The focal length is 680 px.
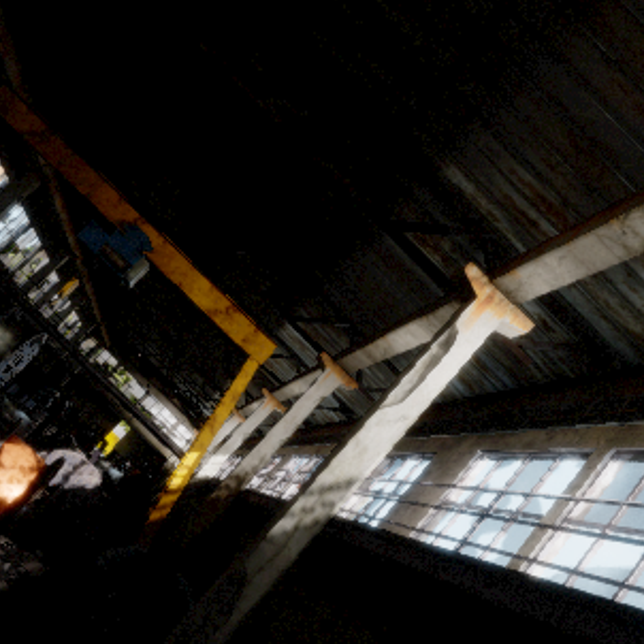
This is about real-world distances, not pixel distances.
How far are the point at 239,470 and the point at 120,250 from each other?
601cm

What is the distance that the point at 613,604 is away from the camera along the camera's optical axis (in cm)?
367

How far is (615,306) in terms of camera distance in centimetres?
1115

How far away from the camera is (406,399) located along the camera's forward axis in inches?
356

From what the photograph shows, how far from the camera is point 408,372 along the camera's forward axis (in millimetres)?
9233

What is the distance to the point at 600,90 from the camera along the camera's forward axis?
8531 millimetres

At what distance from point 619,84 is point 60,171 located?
12.8 meters

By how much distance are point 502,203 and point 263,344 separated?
7473 mm

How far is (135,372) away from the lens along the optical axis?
65.7m

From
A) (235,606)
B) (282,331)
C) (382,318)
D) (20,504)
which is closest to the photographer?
(235,606)

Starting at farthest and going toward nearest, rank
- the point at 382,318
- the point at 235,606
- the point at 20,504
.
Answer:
1. the point at 382,318
2. the point at 20,504
3. the point at 235,606

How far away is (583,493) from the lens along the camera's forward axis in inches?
397

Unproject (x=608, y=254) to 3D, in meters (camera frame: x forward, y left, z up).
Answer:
(7.68, -3.04, 0.70)

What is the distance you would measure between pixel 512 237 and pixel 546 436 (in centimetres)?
354

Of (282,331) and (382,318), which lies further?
(282,331)

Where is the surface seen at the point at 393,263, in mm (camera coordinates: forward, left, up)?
(15314, -1521, 1264)

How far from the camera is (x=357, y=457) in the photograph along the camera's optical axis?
8.72 metres

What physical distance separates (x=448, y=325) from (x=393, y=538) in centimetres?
369

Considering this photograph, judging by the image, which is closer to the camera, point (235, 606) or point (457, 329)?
point (235, 606)

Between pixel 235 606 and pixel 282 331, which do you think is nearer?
pixel 235 606

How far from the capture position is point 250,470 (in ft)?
53.1

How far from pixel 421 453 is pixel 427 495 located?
2.81m

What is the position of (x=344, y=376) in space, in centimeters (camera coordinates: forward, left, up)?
(1724, -51, -139)
